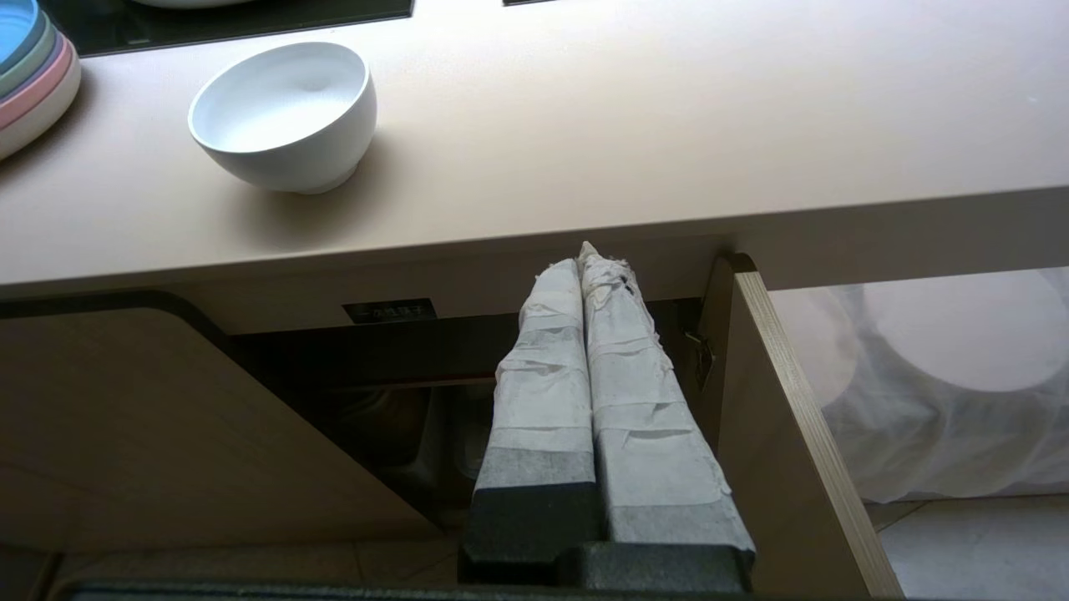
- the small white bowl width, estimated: 11.7 cm.
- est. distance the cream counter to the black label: 25.5 cm.
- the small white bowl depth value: 38.8 cm.
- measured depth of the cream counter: 38.3 cm.
